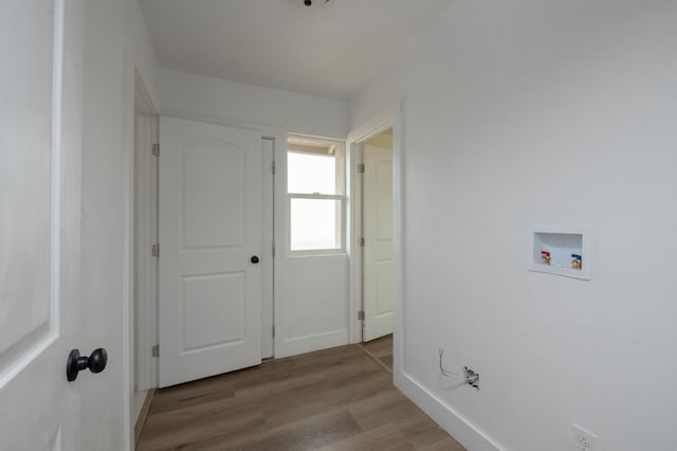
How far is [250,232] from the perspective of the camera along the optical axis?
2451mm

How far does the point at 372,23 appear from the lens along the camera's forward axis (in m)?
1.78

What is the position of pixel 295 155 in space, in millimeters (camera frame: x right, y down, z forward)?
(-435, -715, 2809)

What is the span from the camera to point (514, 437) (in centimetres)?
130

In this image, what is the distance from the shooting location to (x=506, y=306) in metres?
1.35

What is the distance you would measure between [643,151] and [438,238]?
3.24ft

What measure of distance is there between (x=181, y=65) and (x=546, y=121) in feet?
8.26

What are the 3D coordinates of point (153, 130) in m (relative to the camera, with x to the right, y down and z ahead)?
(-1.43, -0.73, 2.14)

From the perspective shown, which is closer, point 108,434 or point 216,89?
point 108,434

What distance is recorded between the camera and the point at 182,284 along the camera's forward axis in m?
2.21

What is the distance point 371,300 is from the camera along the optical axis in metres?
2.93

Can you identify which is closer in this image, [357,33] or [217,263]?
[357,33]

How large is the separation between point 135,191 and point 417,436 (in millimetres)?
2470

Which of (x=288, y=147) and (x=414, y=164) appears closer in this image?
(x=414, y=164)

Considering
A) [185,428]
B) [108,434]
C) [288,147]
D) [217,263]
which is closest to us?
[108,434]

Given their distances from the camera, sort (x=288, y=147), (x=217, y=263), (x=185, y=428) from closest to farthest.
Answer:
(x=185, y=428)
(x=217, y=263)
(x=288, y=147)

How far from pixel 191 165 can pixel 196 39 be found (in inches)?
34.9

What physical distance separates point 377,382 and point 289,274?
119 cm

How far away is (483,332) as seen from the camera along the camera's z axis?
1.46 metres

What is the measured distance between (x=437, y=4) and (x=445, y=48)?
0.24 meters

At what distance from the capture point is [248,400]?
197cm

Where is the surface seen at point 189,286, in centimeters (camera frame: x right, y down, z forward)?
(-120, 49, 223)

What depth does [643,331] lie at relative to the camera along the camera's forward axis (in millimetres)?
913
